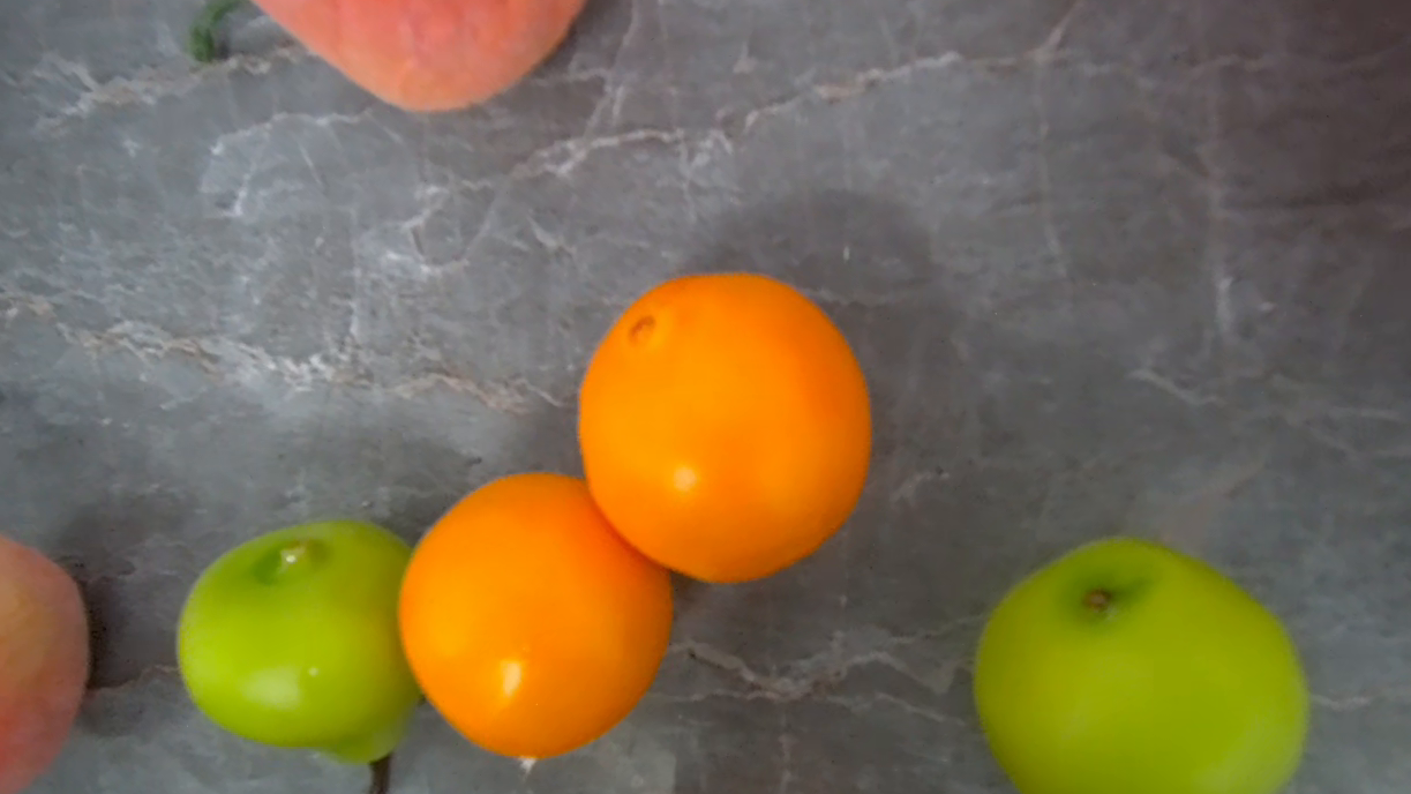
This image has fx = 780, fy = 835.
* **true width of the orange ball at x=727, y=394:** 3.2cm
